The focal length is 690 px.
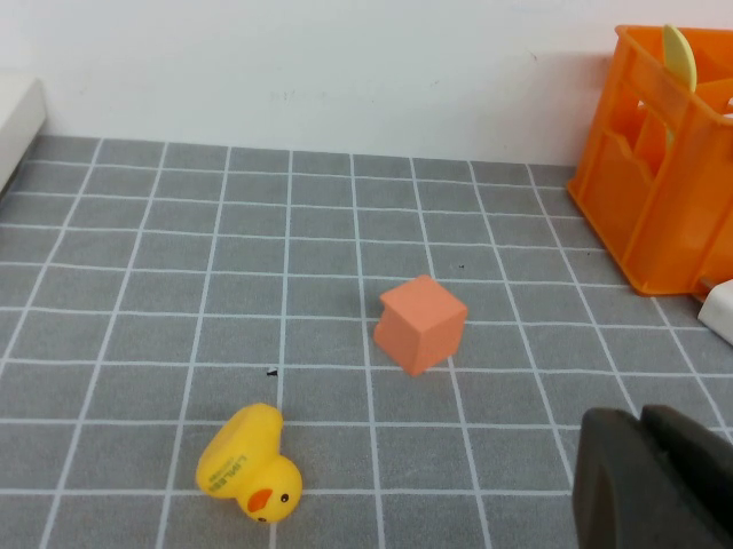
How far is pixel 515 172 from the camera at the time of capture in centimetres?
58.5

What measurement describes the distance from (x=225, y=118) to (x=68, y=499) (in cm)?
33.3

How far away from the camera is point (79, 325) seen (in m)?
0.405

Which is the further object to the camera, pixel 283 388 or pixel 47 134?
pixel 47 134

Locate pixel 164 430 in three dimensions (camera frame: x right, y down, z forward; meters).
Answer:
(-0.101, 0.074, 0.353)

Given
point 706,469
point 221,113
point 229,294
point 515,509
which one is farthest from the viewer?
point 221,113

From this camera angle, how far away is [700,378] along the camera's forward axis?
41.7 cm

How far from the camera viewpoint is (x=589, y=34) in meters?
0.525

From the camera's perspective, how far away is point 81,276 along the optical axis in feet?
1.434

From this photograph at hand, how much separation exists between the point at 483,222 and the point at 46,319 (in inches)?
12.08

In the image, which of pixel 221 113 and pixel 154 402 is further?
pixel 221 113

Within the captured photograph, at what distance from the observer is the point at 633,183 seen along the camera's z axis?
46.4 cm

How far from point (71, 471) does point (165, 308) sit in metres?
0.119

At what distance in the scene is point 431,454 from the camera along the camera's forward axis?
357 mm

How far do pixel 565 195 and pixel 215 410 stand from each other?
342 millimetres

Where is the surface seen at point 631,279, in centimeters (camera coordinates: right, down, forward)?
(18.1, -0.4, 46.9)

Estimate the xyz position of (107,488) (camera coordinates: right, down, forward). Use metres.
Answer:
(-0.119, 0.095, 0.325)

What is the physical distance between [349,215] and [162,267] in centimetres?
14.3

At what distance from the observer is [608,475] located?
0.092m

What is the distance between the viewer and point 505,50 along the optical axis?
1.740 feet

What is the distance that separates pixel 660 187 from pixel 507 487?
0.214 m

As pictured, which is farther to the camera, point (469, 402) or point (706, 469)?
point (469, 402)

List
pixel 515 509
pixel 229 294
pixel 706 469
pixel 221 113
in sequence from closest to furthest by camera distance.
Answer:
pixel 706 469 < pixel 515 509 < pixel 229 294 < pixel 221 113
